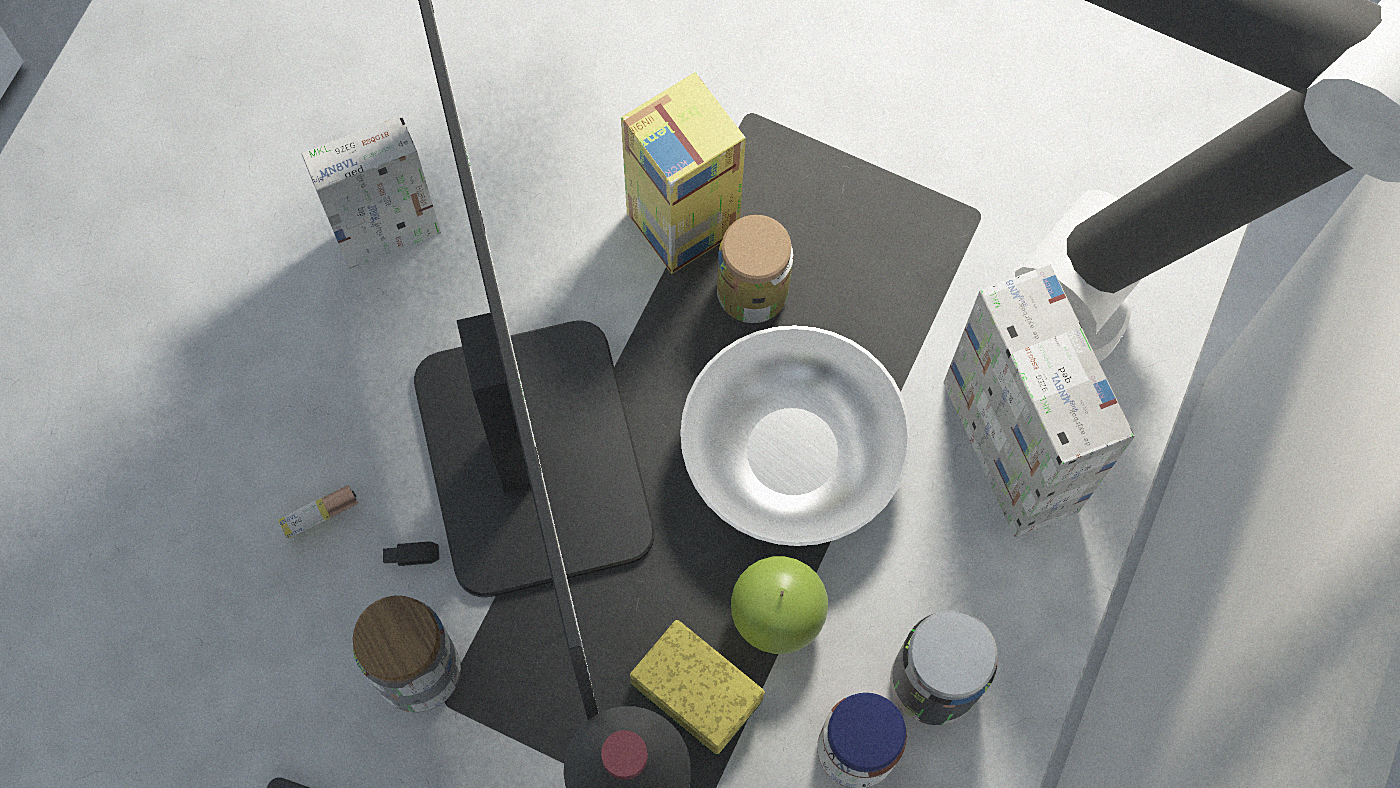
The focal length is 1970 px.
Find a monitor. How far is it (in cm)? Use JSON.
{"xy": [562, 429], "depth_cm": 167.2}
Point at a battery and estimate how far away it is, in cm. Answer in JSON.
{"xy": [318, 511], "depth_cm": 163.9}
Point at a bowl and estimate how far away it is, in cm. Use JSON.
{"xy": [795, 435], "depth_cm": 167.8}
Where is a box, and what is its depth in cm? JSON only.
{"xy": [682, 171], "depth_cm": 155.2}
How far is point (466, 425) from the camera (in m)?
1.672
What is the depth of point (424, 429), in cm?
167.2
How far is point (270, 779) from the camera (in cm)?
158.7
